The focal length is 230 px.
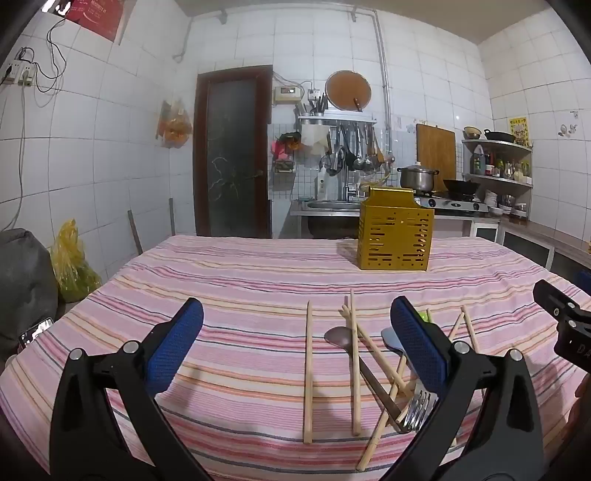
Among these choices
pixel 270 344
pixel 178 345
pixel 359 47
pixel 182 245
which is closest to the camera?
pixel 178 345

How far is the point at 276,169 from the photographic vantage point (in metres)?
1.571

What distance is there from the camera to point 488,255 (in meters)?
0.460

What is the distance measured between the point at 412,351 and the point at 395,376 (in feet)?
0.453

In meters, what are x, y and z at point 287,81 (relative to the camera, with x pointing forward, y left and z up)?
(1.508, 0.067, 1.212)

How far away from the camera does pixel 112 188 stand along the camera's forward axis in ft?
3.370

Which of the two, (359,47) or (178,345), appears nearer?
(178,345)

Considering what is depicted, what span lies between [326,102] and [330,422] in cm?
183.2

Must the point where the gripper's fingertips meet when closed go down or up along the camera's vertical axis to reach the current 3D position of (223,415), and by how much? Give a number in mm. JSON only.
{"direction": "down", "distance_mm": 113}

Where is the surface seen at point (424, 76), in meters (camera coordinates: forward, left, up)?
(1.443, -1.169, 1.443)

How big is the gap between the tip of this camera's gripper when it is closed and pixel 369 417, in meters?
0.128

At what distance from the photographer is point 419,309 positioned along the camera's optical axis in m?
0.287

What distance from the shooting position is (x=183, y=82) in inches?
58.66

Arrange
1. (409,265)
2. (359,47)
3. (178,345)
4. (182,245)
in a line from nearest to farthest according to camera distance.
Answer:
(178,345) → (409,265) → (182,245) → (359,47)

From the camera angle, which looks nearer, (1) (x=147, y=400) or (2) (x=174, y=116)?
(1) (x=147, y=400)

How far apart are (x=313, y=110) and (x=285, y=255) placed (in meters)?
1.414

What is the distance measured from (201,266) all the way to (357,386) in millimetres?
373

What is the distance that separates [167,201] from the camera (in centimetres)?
171.3

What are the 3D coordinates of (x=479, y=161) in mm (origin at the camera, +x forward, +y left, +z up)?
(1446, -1618, 650)

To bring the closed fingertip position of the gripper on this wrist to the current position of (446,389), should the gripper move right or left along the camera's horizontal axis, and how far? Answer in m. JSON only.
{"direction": "right", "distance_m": 0.045}

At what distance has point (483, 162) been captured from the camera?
1.426 meters

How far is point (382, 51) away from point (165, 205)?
2296 mm

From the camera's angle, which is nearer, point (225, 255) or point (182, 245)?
point (225, 255)

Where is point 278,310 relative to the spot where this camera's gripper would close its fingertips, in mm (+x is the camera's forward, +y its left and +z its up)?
(175, 24, -69)

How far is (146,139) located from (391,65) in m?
2.082

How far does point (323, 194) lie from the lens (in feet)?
5.485

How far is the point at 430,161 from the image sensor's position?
161.2 cm
